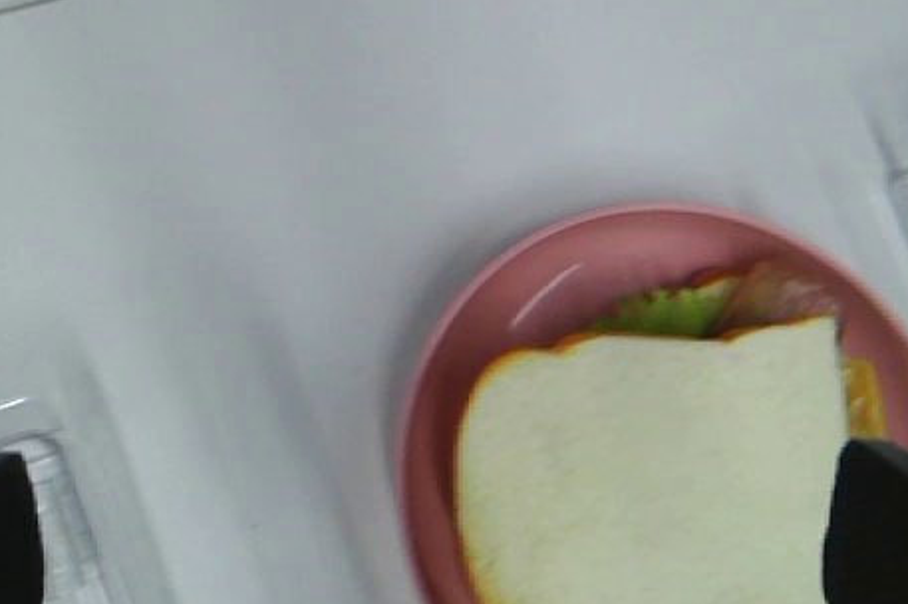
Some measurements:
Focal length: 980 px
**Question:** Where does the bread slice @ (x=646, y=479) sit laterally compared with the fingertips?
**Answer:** 73 millimeters right

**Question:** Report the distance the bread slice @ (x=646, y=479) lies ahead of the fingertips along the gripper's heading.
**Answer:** 174 millimeters

